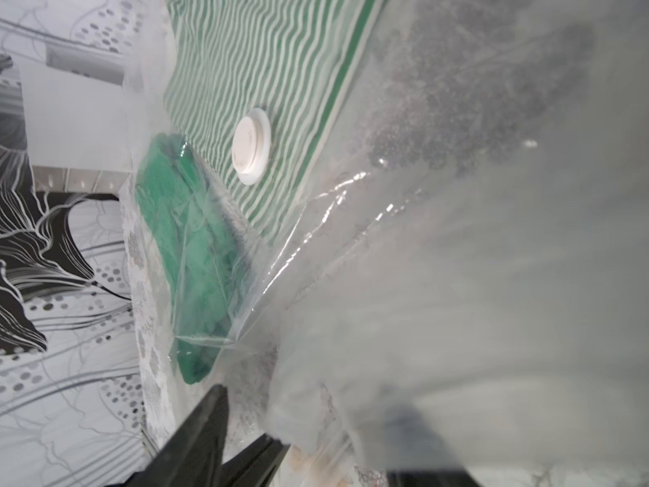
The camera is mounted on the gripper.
Prompt: Which is nearer in depth, point (557, 471) or point (180, 398)?
Response: point (557, 471)

Prompt: Estimate how far from the lens point (55, 432) is. [centimeters]
Response: 55.2

Prompt: Guess how far point (492, 31) is from the lens. [centimeters]
Response: 11.9

Prompt: Where along the depth axis is point (20, 208), counting from the camera in centimeters?
Response: 54.3

